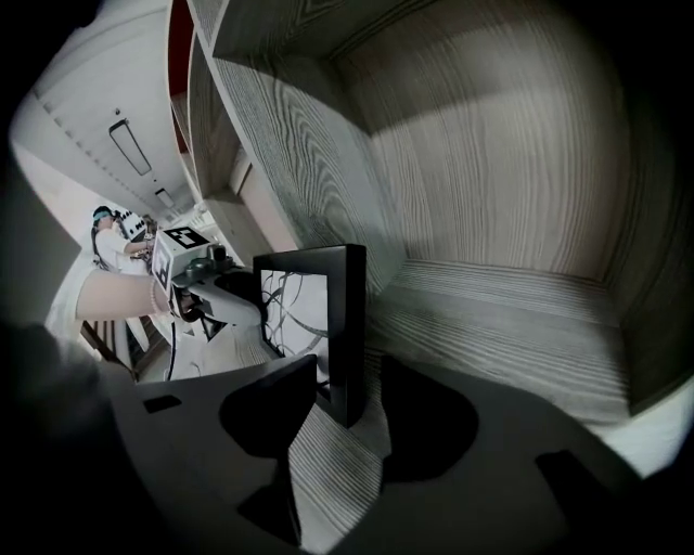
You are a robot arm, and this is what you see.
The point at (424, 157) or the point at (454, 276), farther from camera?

The point at (454, 276).

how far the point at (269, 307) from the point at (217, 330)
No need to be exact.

14 centimetres.

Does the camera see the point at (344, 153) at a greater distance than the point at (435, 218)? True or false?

False.

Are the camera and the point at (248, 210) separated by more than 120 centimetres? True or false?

False.

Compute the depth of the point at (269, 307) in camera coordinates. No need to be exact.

14 centimetres.

